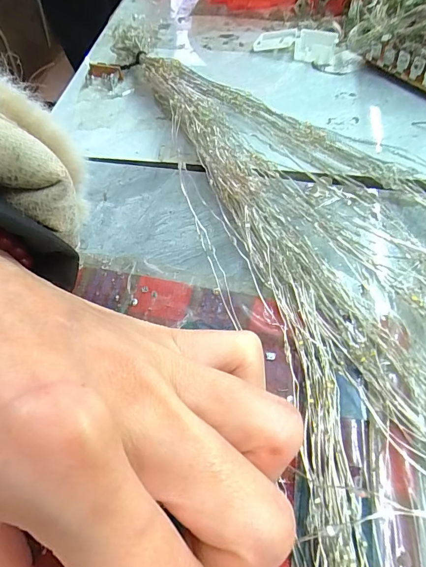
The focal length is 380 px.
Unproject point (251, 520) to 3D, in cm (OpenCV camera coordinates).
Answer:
(0.8, 4.8, 7.6)

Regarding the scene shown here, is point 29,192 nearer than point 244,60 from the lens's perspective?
Yes

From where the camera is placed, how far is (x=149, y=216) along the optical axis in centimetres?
18.8

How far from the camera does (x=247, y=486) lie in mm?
79

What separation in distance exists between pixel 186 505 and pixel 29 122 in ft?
0.405

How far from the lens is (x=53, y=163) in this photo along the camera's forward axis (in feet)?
0.414

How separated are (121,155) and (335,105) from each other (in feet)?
0.431

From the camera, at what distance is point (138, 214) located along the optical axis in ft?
0.620

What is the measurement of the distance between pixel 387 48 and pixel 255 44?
0.289 ft

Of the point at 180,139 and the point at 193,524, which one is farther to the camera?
the point at 180,139

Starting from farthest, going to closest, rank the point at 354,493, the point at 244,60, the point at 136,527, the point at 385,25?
1. the point at 244,60
2. the point at 385,25
3. the point at 354,493
4. the point at 136,527

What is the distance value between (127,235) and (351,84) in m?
0.175

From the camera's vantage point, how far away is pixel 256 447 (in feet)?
0.292

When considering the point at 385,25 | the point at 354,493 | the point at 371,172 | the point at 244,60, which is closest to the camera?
the point at 354,493

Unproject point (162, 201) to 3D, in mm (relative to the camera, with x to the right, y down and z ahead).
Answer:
(-26, -42, 193)

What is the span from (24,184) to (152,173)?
0.089 m

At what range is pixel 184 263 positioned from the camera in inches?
6.85

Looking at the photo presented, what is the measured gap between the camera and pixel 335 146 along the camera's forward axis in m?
0.194

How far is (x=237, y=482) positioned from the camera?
0.078 metres

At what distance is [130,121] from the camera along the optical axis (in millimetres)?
229

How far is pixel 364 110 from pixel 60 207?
0.618 ft

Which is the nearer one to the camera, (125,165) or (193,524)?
(193,524)

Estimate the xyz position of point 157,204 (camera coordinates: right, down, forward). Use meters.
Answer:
(-0.028, -0.040, 0.193)
